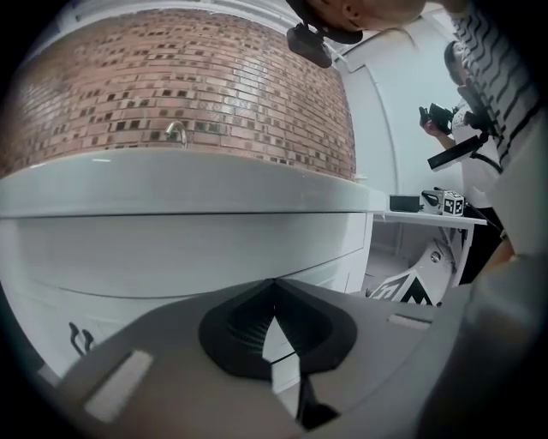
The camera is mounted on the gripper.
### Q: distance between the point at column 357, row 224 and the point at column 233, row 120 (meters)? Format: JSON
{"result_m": 0.676}

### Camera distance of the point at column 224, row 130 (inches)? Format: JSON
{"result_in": 20.2}

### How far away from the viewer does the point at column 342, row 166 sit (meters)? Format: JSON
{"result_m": 0.986}

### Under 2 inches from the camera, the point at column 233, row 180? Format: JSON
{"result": false}

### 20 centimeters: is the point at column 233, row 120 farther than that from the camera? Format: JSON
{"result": true}

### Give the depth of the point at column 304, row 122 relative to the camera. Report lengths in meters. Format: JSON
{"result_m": 0.736}

